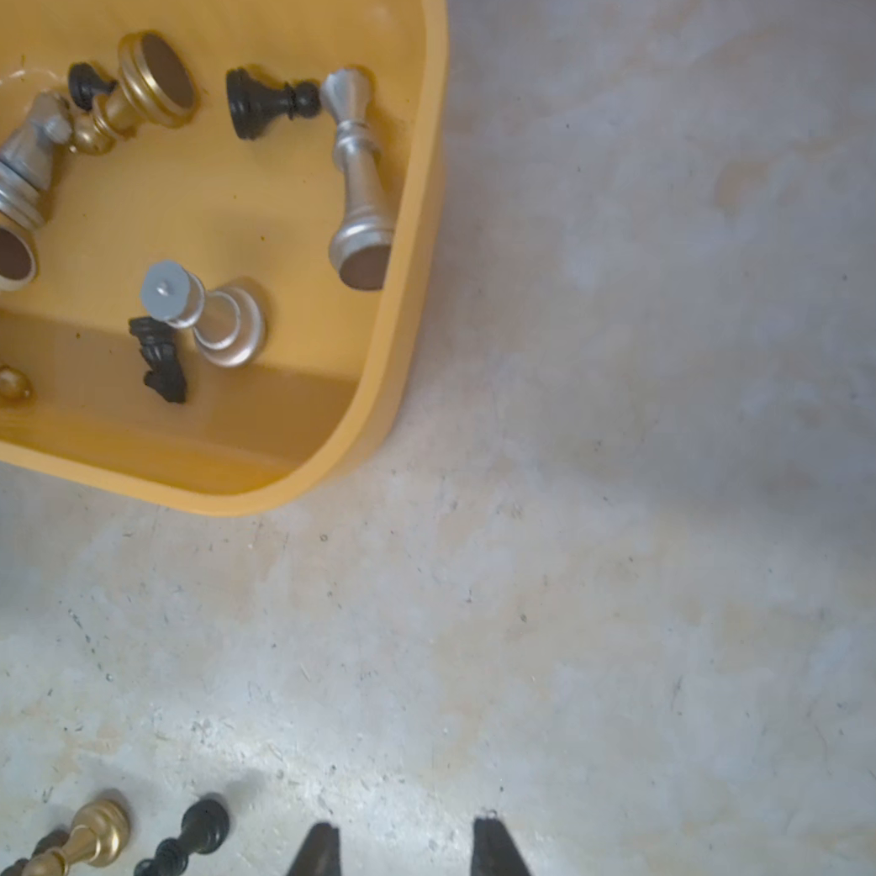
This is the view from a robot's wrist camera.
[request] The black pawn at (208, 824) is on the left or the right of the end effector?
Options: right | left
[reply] left
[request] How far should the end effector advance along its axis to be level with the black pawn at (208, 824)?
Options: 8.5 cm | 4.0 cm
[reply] 8.5 cm
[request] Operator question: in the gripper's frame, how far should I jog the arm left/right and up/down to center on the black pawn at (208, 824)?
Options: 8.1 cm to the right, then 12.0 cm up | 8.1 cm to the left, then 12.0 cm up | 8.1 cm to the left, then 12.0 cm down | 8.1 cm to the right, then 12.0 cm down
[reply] 8.1 cm to the left, then 12.0 cm down
